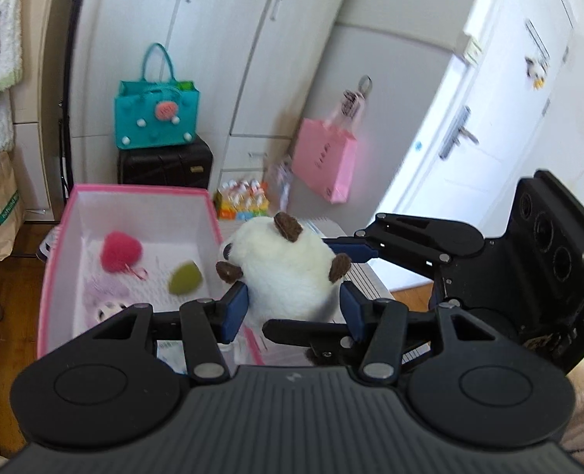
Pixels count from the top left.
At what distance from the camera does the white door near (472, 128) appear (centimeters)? 90.1 cm
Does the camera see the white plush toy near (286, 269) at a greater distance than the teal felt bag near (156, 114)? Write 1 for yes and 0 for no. 0
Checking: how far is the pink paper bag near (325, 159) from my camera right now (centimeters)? 112.1 cm
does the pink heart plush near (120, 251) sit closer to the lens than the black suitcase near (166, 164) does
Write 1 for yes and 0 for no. 1
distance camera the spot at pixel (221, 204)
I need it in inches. 54.0 in
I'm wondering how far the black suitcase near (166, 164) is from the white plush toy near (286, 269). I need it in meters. 0.922 m
